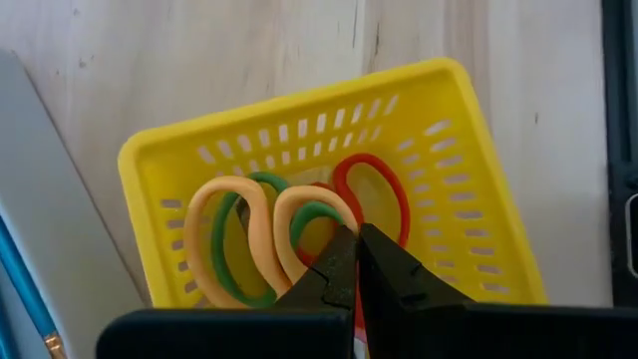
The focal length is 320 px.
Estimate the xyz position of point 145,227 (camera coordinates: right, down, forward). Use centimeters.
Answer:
(-4.8, 1.2, 8.6)

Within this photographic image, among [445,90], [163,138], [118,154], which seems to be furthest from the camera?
[118,154]

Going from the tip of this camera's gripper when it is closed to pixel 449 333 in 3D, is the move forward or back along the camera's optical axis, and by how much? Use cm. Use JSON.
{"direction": "back", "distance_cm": 7.1}

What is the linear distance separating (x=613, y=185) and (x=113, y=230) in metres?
0.25

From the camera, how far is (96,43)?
0.496ft

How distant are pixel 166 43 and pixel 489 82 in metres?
0.17

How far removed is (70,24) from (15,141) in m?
0.07

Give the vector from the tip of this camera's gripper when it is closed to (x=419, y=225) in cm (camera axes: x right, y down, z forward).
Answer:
(3.5, 0.1, 4.1)

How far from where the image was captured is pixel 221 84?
0.513ft

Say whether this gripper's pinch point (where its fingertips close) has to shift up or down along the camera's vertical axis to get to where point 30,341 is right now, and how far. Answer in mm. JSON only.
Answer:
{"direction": "down", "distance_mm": 41}

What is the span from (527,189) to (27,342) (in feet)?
0.77

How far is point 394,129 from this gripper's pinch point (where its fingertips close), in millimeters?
54

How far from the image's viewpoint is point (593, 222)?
171 millimetres

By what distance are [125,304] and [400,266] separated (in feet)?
0.37

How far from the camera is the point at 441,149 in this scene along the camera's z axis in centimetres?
12.7

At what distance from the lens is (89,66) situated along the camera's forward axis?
14.9 centimetres

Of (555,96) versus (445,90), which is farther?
(555,96)

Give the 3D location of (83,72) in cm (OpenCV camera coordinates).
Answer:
(-11.1, -5.1, 14.9)

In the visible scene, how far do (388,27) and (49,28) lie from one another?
165mm

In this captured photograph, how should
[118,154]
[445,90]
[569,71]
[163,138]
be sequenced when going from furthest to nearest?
[569,71] → [118,154] → [445,90] → [163,138]

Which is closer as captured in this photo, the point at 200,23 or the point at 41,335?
the point at 41,335

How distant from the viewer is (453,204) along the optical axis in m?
0.13

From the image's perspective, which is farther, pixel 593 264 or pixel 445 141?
pixel 593 264

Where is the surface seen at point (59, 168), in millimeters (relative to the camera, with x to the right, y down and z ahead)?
(-106, -6, 128)

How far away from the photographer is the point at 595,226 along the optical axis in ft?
0.56

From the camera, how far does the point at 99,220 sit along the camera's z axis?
13.3 centimetres

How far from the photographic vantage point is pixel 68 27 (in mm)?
151
